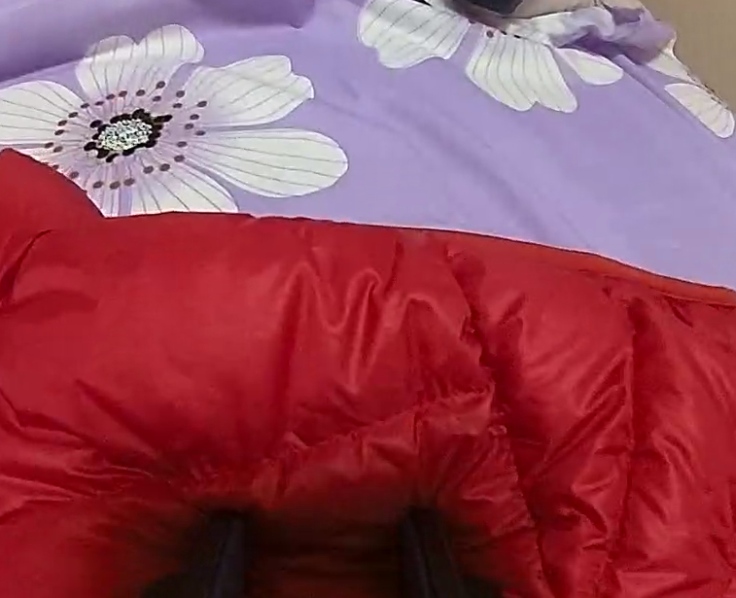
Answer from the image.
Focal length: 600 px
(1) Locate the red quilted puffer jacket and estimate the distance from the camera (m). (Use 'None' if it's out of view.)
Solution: x=330, y=369, 0.127 metres
